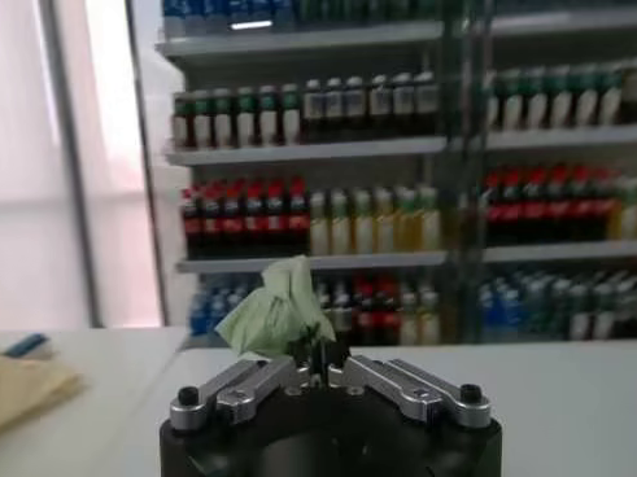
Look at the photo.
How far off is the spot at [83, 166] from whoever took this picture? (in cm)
189.0 cm
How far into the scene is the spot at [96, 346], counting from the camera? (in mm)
644 mm
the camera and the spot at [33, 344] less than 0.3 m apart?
no
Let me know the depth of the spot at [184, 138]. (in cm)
131.0 cm
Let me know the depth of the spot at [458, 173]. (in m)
1.297 m
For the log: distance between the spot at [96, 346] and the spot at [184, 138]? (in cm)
82.6 cm
